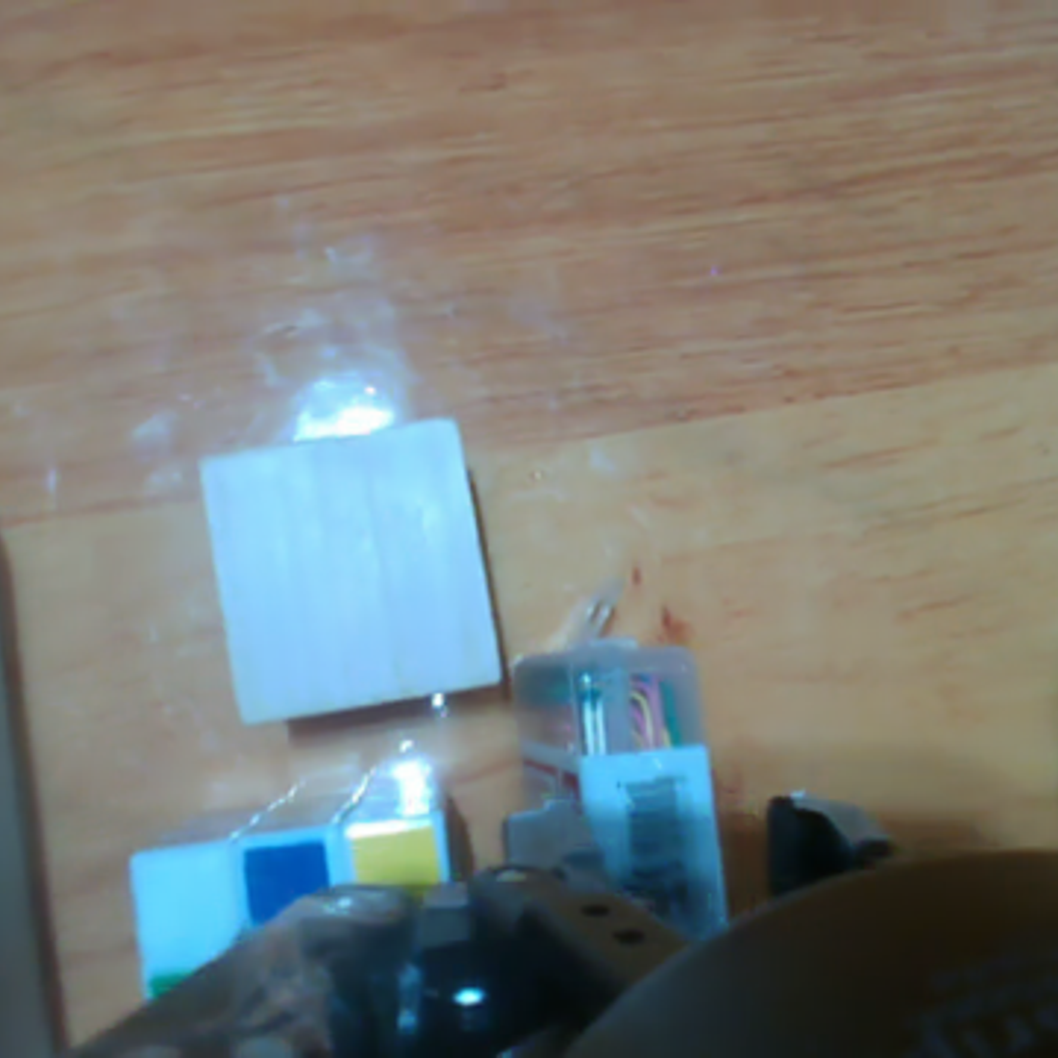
If the robot was trying to centre the pale block at pixel (342,515), did its aim overshoot to the right? yes
Is the right half of the image free of the pale block at pixel (342,515)? yes
